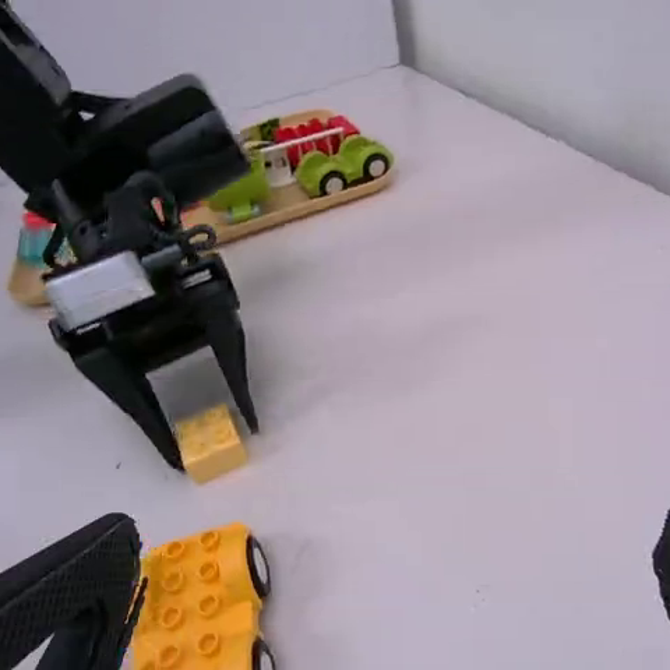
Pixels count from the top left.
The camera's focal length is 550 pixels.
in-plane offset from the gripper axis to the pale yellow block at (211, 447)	Left 0.106 meters; down 0.114 meters.
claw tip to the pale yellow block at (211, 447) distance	0.238 meters.
